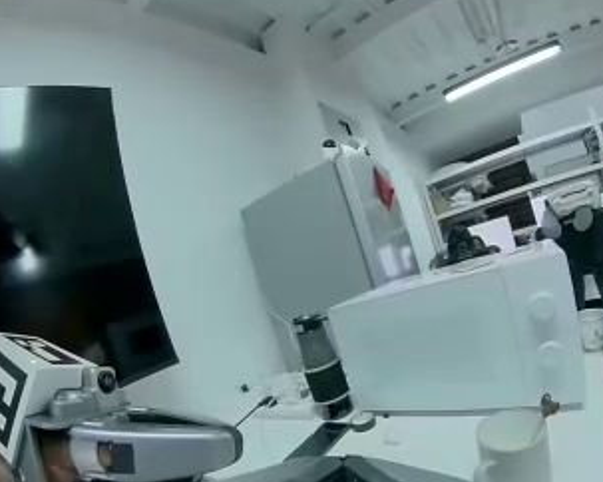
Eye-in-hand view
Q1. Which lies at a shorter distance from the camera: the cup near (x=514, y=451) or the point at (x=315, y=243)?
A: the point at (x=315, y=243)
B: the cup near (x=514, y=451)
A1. B

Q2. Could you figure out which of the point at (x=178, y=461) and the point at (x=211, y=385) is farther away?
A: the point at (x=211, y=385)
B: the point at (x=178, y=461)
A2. A

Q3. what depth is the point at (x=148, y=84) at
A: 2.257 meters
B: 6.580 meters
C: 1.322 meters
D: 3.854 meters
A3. C

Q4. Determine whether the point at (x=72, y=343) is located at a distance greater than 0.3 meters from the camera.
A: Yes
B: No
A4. A

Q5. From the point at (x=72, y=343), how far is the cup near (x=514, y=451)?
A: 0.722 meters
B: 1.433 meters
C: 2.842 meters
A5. A

